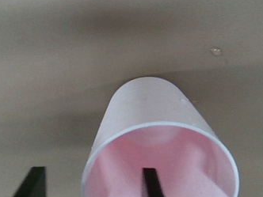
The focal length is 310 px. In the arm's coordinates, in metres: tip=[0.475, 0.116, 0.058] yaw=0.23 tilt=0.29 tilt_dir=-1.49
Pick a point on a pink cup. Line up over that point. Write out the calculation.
Pink cup: pixel (162, 112)
Where the gripper would land: (93, 184)
Gap right in the image ≈ 0.035 m
Gap up in the image ≈ 0.044 m
Image right, in the arm's axes = (cos(yaw), sin(yaw)) = (cos(0.23), sin(0.23)) = (0.974, 0.228)
Image up, in the arm's axes = (-sin(yaw), cos(yaw)) = (-0.228, 0.974)
Move = gap right × image right + gap up × image up = 0.035 × (0.974, 0.228) + 0.044 × (-0.228, 0.974) = (0.024, 0.051) m
New position = tip + move = (0.475, 0.116) + (0.024, 0.051) = (0.499, 0.167) m
Length of the move = √(0.024² + 0.051²) = 0.056 m
Already lined up (within 0.02 m)? 0.056 ≥ 0.02, so no
